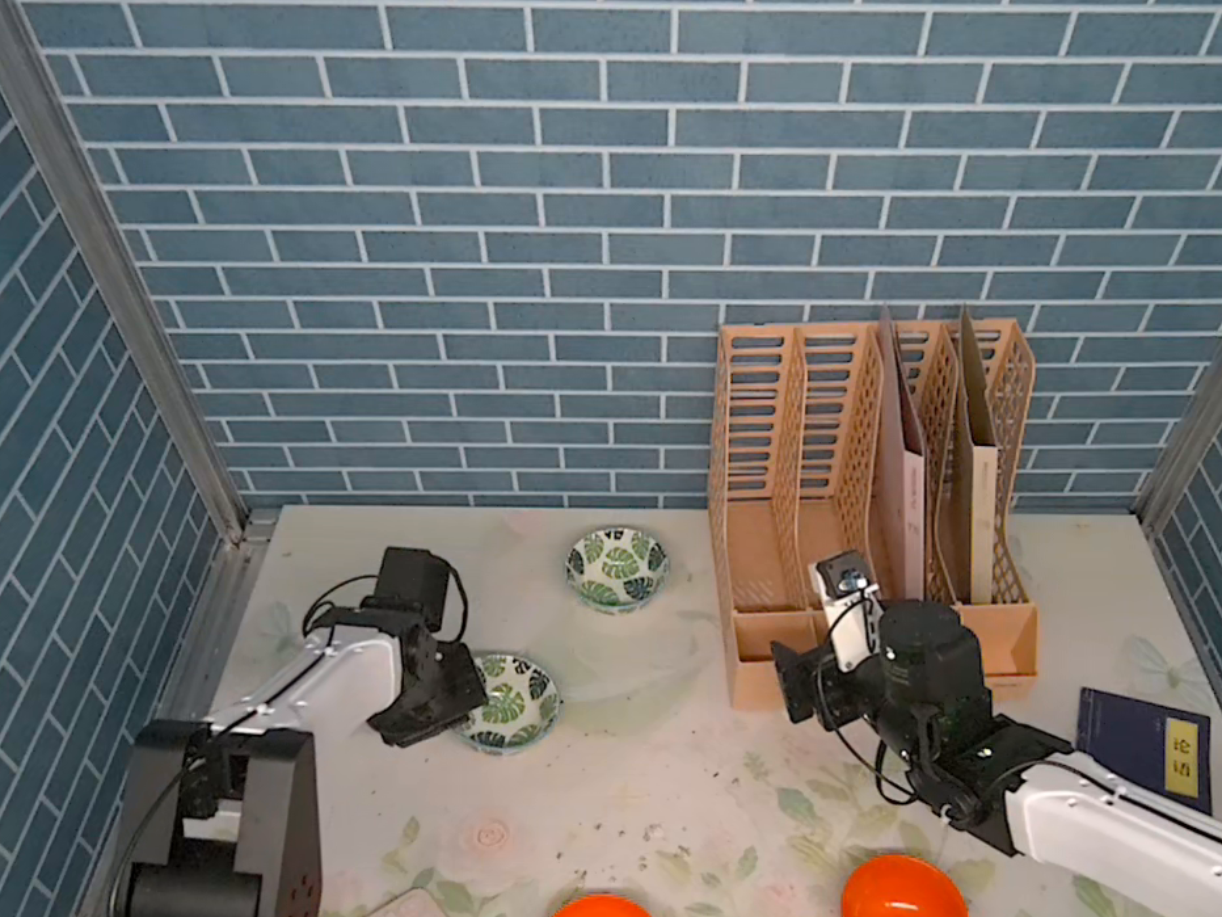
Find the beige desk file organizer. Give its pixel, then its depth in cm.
(835, 442), 116.7 cm
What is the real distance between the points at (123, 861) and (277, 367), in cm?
73.3
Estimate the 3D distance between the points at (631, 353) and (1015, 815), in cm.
68.0
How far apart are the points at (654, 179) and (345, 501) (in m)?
0.589
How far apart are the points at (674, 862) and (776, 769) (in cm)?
15.0
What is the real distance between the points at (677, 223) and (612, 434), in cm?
28.6
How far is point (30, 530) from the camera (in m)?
0.873
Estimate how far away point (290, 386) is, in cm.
112.0
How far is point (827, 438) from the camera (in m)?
1.180
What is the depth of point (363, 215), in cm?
96.3
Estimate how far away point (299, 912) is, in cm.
52.8
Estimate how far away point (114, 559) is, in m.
1.010
